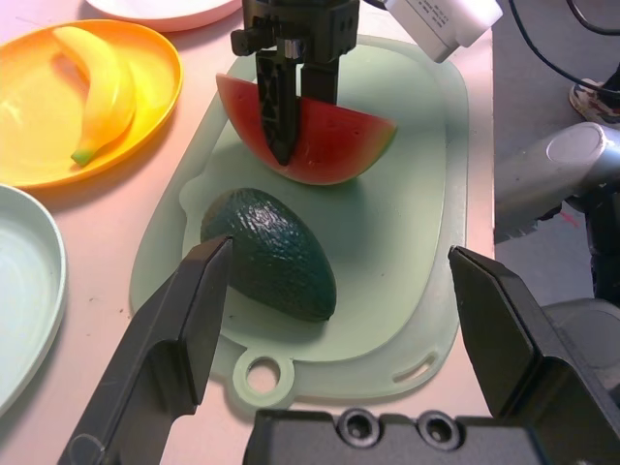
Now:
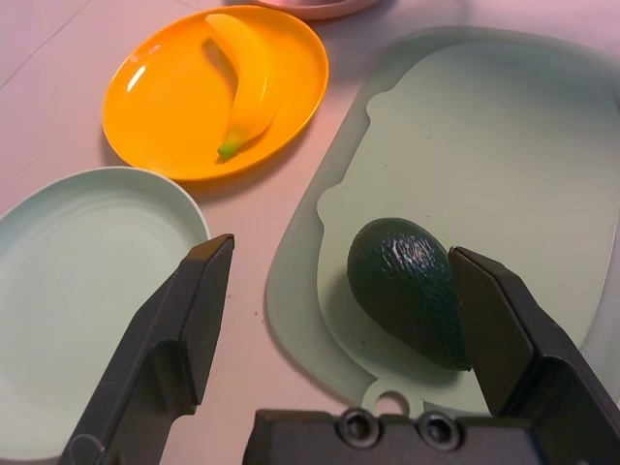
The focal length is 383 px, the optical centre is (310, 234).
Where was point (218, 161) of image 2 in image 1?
[74, 167]
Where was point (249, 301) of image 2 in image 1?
[113, 300]
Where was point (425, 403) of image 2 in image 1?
[295, 362]
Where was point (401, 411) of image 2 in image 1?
[272, 374]
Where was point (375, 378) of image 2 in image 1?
[245, 348]
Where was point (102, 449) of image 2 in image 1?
on the gripper
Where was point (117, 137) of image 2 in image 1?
out of view
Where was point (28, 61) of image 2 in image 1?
out of view
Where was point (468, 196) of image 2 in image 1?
hidden
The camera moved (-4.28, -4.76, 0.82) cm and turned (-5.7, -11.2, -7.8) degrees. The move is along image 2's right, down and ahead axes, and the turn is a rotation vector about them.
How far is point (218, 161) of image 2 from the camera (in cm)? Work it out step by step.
Match in image 1: (74, 167)
Lens distortion: small
With the camera's turn undone = (74, 167) rotated by (5.7, 11.2, 7.8) degrees = (175, 110)
Parallax in y = 110 - 161 = -51 px
Pixels from centre = 110 - 234 = -124 px
Depth = (focal length * move down - pixels from centre * move ahead) / parallax = (383 * (-4.76) - (-124) * 0.82) / (-51) = (-1823.08 - (-101.68)) / (-51) = -1721.4 / (-51) = 33.8 cm
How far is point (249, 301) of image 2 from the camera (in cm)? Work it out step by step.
Match in image 1: (113, 300)
Lens distortion: small
With the camera's turn undone = (113, 300) rotated by (5.7, 11.2, 7.8) degrees = (197, 238)
Parallax in y = 238 - 301 = -63 px
Pixels from centre = 238 - 234 = 4 px
Depth = (focal length * move down - pixels from centre * move ahead) / parallax = (383 * (-4.76) - 4 * 0.82) / (-63) = (-1823.08 - 3.28) / (-63) = -1826.36 / (-63) = 29.0 cm
